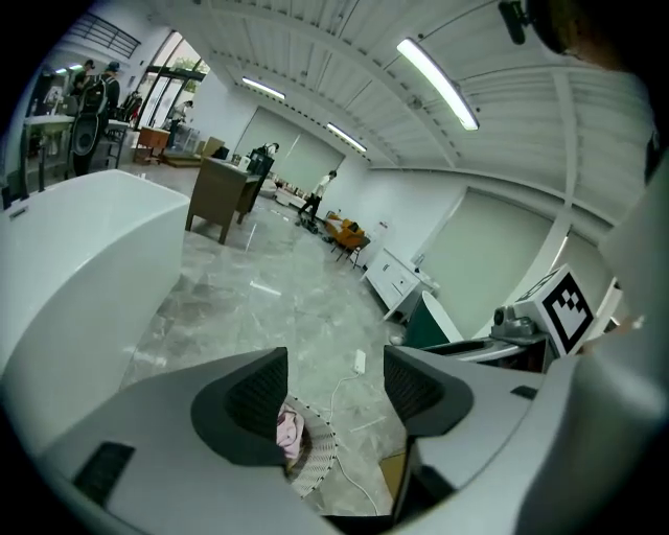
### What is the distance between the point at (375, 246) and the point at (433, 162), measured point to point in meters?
2.26 m

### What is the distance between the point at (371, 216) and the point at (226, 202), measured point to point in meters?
3.68 m

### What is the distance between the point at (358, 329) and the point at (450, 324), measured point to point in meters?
1.12 m

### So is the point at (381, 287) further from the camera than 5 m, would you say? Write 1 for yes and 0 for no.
0

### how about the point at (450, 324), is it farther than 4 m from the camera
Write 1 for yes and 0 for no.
0

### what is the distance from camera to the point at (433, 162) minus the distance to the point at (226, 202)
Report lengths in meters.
1.44 m

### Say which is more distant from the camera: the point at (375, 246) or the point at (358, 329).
The point at (375, 246)

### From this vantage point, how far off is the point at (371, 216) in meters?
4.23 m

